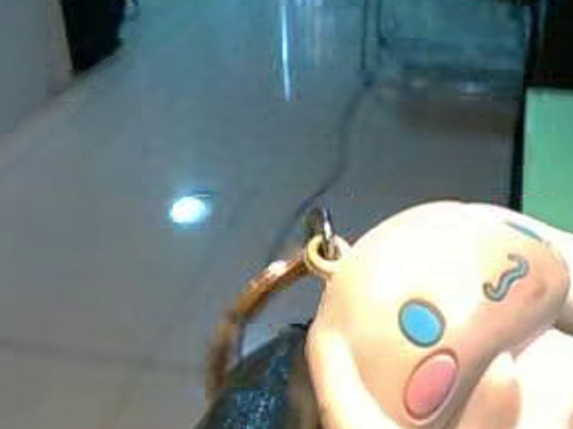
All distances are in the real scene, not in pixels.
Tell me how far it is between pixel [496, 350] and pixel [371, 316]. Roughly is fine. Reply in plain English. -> That's roughly 14 millimetres.
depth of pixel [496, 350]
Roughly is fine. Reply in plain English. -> Roughly 82 millimetres from the viewpoint.
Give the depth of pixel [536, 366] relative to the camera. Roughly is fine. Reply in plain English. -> Depth: 84 millimetres.
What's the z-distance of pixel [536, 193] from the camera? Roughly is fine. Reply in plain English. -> That's 557 millimetres.
